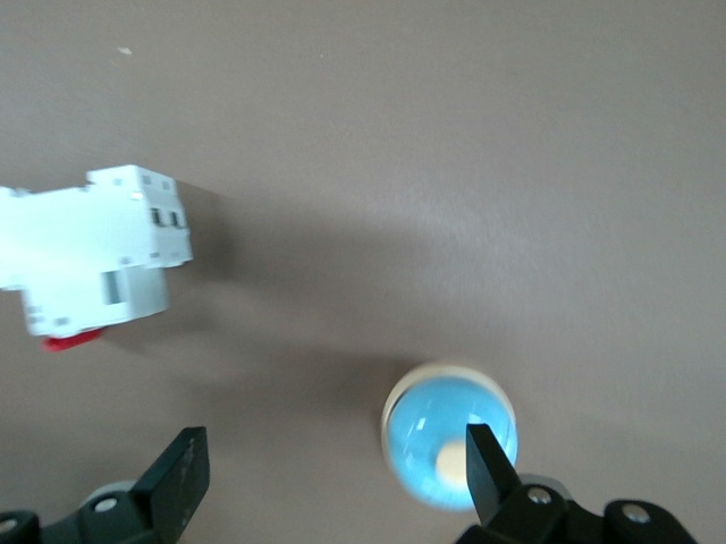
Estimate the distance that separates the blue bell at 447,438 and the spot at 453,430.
0.004 meters.
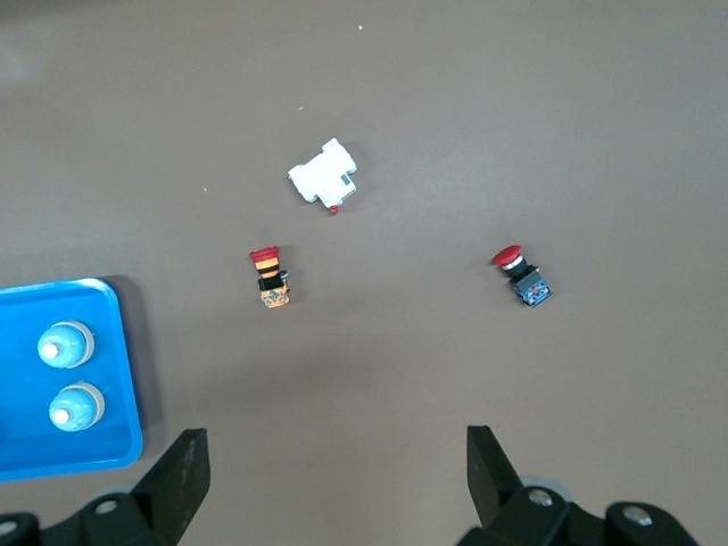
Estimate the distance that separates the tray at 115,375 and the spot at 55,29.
0.471 meters.
